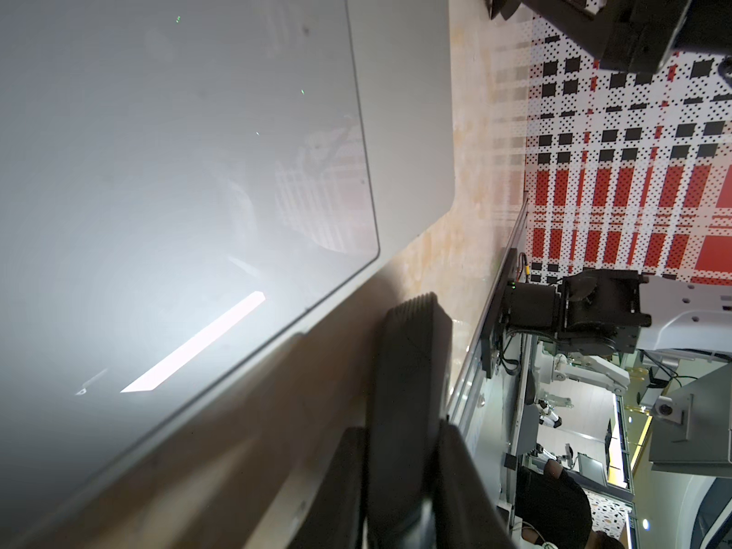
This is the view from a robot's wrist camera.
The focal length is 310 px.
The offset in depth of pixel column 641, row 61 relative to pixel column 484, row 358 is -7.6in.
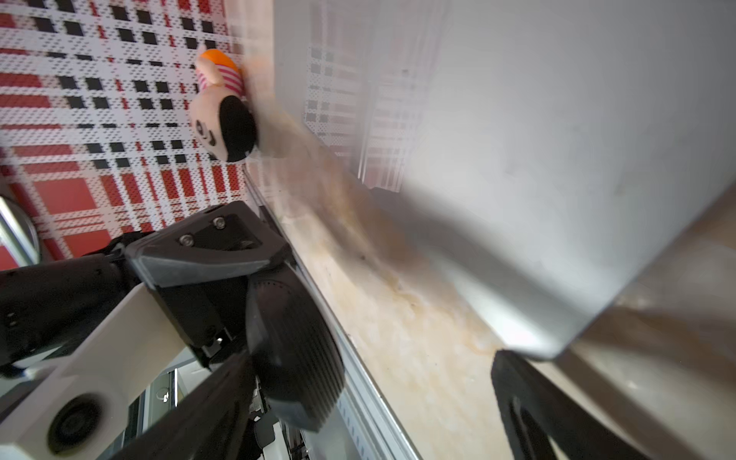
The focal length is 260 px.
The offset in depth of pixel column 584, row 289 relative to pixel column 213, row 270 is -2.3in.
